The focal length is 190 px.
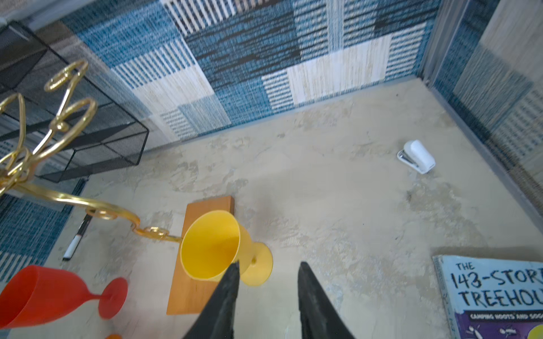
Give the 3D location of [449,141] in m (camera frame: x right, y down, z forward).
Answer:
(0.368, -0.050, 0.387)

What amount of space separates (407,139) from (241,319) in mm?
475

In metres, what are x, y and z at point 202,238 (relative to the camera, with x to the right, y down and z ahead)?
(-0.096, 0.097, 0.279)

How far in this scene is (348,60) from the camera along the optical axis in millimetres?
492

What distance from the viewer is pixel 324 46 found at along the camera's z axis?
465 mm

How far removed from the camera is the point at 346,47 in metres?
0.468

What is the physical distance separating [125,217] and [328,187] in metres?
0.355

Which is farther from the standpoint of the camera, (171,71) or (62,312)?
(171,71)

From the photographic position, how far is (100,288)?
45.5cm

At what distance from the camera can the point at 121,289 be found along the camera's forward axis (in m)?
0.437

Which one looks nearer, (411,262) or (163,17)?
(411,262)

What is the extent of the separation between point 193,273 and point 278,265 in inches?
6.96

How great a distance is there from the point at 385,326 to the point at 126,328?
0.484m

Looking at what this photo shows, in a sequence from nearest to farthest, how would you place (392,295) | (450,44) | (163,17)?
(392,295) → (163,17) → (450,44)

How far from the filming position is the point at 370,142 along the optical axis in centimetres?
43.9

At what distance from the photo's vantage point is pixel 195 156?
0.592 meters

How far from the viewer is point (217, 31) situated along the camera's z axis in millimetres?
430
